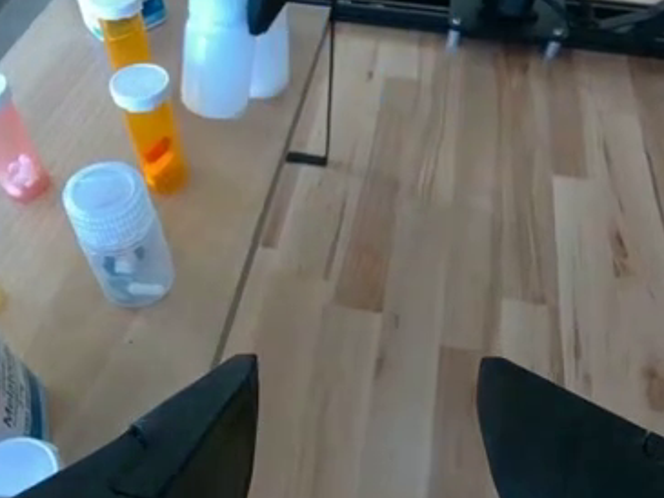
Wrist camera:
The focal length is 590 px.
After a 30 cm push forward along its pointing axis, is the end effector still shy of the white ribbed cap located at (110, 208)?

no

In the image from the wrist camera, what shift lines the gripper up on the white ribbed cap located at (110, 208)? I need it in cm.

left: 9.3; up: 0.5

